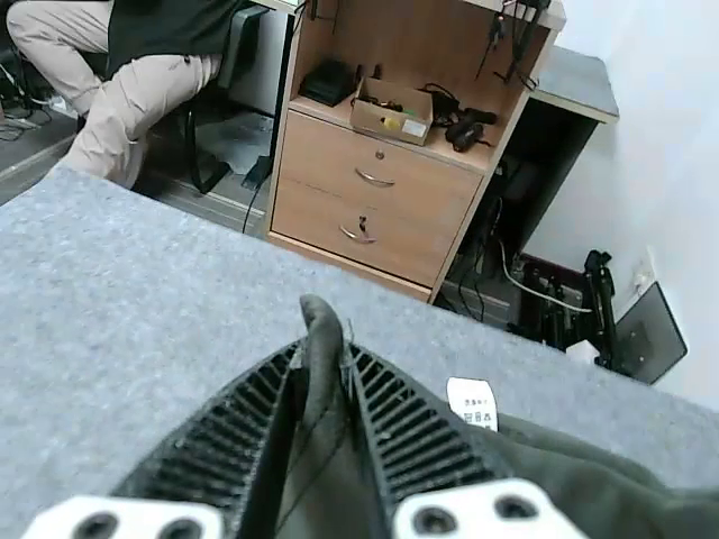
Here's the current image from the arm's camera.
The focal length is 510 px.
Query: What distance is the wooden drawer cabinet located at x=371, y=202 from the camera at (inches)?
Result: 53.7 inches
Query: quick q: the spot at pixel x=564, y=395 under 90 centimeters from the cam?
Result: yes
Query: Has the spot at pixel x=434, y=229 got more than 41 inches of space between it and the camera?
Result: yes
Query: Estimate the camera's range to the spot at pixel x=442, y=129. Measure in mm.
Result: 1351 millimeters
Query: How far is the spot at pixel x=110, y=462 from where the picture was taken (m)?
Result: 0.432 meters
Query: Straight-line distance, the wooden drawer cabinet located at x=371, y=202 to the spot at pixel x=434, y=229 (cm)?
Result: 18.3 centimeters
